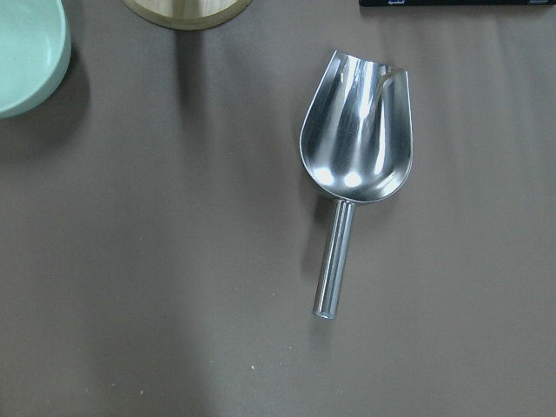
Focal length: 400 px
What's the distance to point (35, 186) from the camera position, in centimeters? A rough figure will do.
It's about 35 centimeters away.

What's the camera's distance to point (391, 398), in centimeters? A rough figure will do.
36 centimeters from the camera.

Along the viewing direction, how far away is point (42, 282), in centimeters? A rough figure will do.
Depth: 34 centimeters.

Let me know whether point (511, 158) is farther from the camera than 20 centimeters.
yes

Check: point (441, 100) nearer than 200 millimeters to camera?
no

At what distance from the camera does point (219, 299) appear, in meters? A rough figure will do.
That's 0.35 meters.

